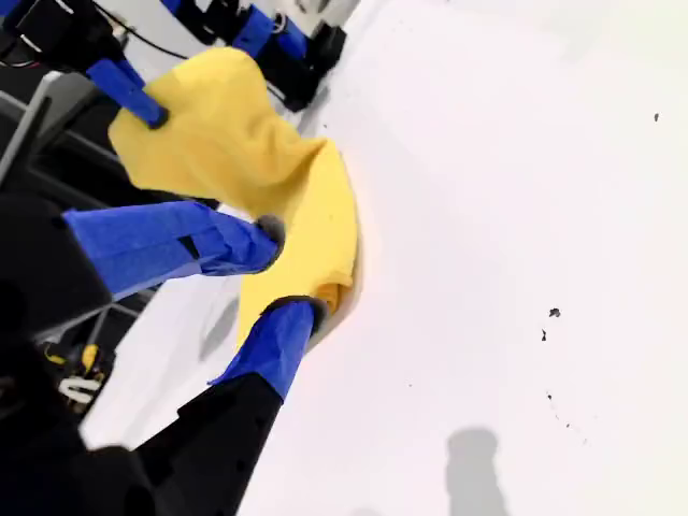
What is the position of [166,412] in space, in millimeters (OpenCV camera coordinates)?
(-169, 143, 453)

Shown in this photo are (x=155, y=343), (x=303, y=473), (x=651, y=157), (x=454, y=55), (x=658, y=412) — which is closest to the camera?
(x=658, y=412)

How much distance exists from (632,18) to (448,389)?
0.538 ft

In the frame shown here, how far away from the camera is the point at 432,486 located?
0.167 meters

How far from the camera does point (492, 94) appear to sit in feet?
0.812

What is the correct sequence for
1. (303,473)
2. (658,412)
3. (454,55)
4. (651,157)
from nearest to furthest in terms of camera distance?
(658,412) < (651,157) < (303,473) < (454,55)

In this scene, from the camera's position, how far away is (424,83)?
318mm

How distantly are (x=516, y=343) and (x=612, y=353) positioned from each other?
0.033 meters

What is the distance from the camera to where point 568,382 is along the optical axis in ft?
0.483

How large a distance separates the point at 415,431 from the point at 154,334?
567 millimetres

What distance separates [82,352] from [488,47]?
79.7 cm

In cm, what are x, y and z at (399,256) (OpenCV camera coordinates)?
(2.6, -0.1, 24.9)

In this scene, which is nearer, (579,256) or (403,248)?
(579,256)

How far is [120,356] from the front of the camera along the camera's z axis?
81.2 centimetres

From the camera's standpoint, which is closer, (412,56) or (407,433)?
(407,433)

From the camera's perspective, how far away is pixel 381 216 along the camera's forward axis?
0.926ft

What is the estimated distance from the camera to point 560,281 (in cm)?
16.6

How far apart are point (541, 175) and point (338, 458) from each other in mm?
147

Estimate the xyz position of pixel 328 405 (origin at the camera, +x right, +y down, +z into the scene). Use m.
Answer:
(-0.010, 0.073, 0.238)

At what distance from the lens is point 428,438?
0.584 ft

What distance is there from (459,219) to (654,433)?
12.1 centimetres

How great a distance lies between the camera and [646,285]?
142 mm
